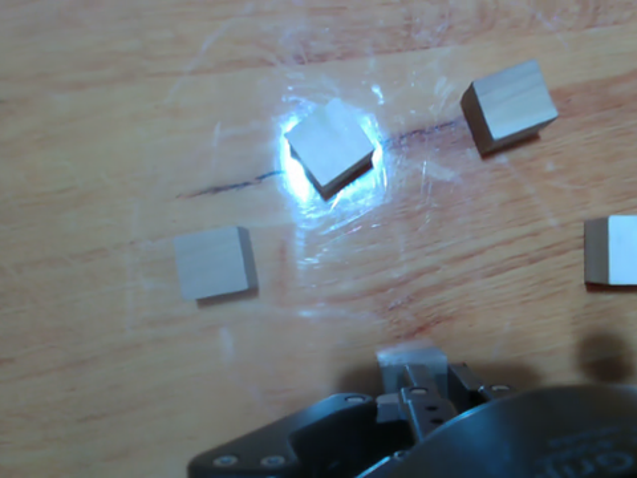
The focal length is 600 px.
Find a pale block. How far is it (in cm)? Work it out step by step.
Pixel: (215, 260)
Edge pixels: (209, 231), (221, 294)
Size in the image = √((221 - 209)² + (294 - 231)²) = 64 px
Real size ≈ 2.8 cm
Distance = focal length · real size / size in the image = 600 · 2.8 / 64 = 26.2 cm
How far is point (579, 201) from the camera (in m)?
0.292
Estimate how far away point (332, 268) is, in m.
0.294
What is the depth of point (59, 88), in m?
0.298
